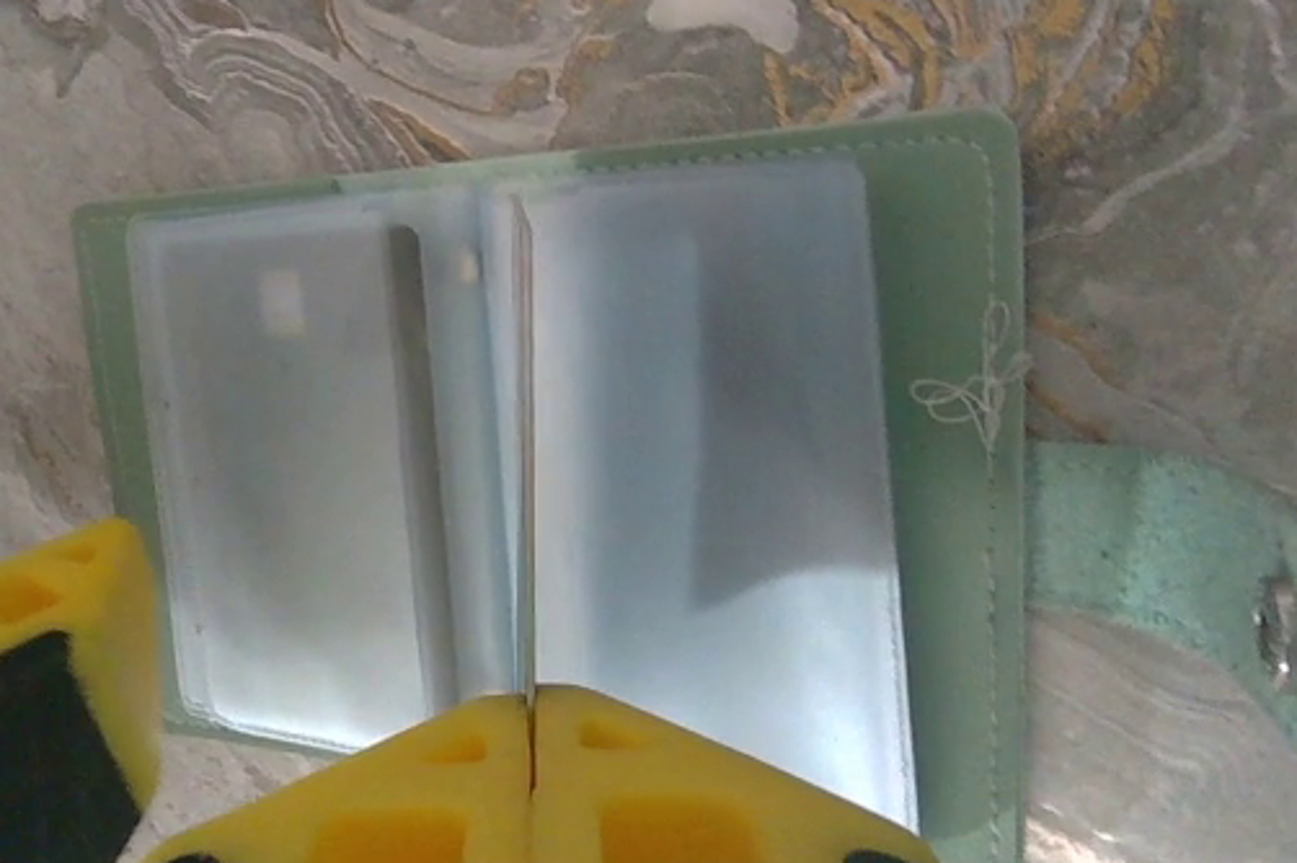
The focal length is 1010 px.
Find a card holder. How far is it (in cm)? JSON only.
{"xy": [957, 518], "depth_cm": 13.1}
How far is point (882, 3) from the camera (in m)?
0.129
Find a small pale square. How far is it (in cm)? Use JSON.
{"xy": [277, 293], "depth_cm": 17.5}
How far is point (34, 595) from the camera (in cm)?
13.9
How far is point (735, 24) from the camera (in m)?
0.138
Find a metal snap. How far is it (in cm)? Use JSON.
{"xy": [1277, 623], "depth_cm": 11.8}
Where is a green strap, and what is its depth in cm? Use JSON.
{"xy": [1163, 554], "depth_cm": 12.2}
